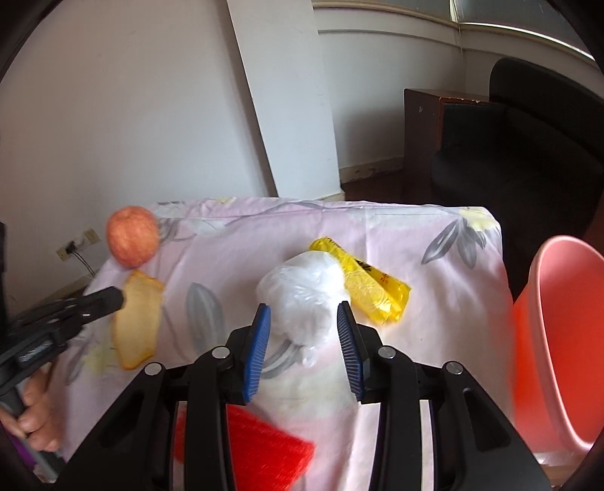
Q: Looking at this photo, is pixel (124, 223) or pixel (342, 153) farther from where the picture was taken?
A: pixel (342, 153)
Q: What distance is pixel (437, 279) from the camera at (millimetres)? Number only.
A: 172
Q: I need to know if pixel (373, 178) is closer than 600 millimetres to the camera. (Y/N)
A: N
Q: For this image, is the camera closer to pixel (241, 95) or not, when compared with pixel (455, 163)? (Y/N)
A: N
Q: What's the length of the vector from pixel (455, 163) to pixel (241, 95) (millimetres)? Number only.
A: 794
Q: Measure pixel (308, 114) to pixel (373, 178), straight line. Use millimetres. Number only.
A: 600
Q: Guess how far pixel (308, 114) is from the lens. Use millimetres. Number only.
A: 746
